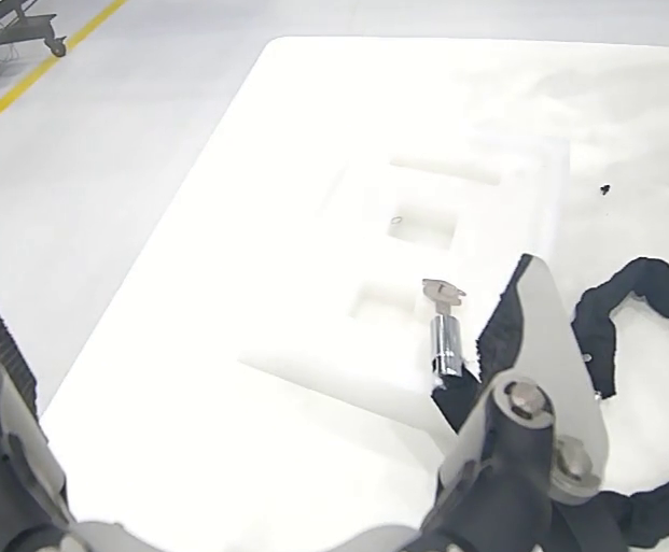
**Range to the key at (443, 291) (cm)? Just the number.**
38.6

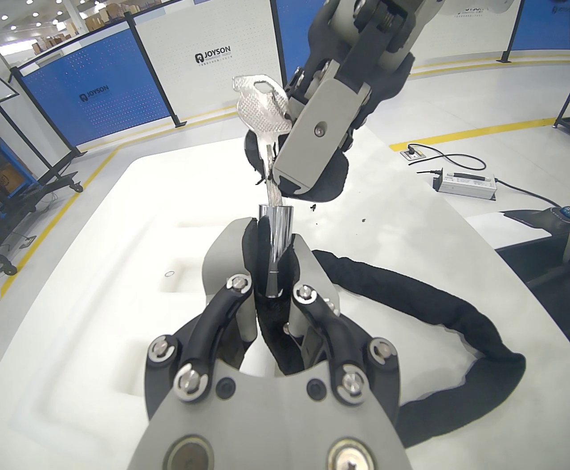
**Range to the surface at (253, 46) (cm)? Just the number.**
227.2

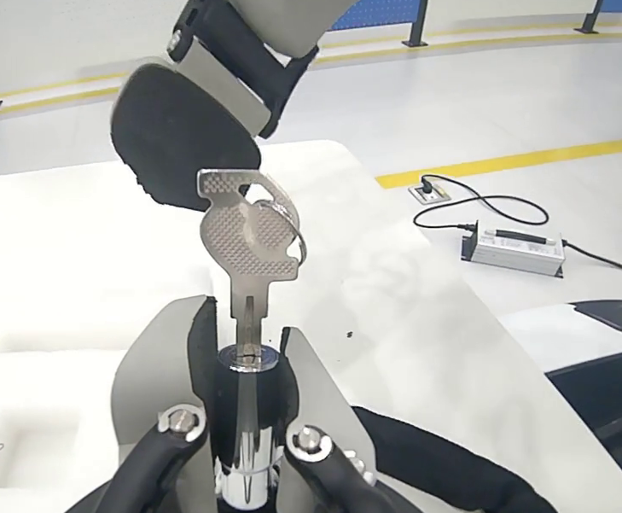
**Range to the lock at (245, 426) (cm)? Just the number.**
10.1

